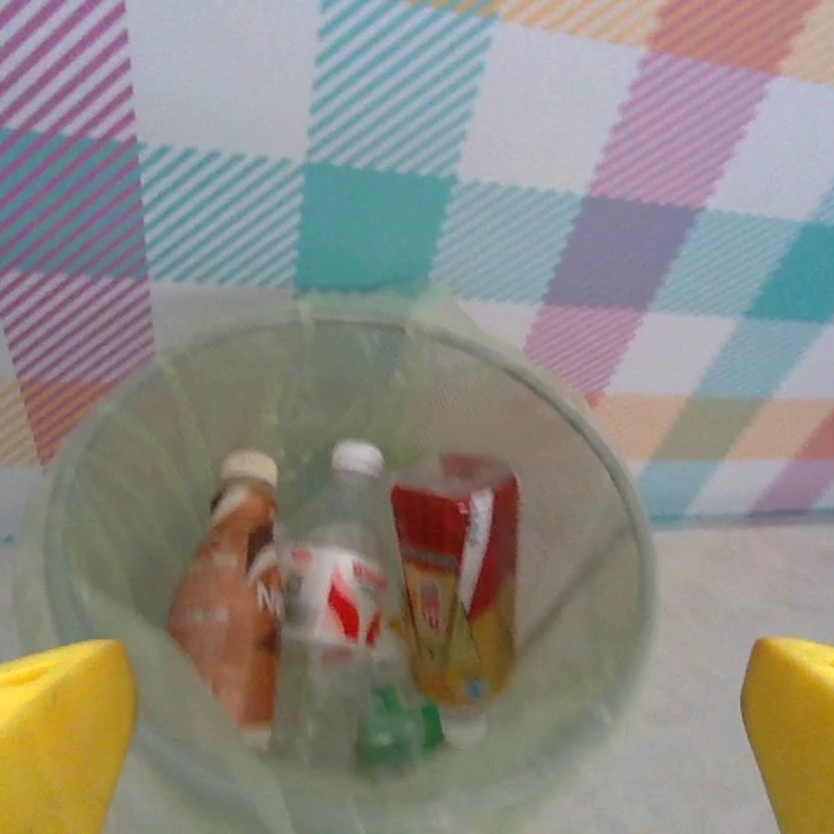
Q1. How far to the left or right of where the gripper is pointing is the red-labelled bottle at (x=336, y=600) (inches)?
A1. 2.1 inches to the left.

Q2. What is the Euclidean distance from the gripper fingertips to the brown bottle at (x=226, y=608) (inches)?
A2. 10.3 inches.

Q3. The red-labelled bottle at (x=336, y=600) is how far from the camera (inches)?
A3. 14.6 inches.

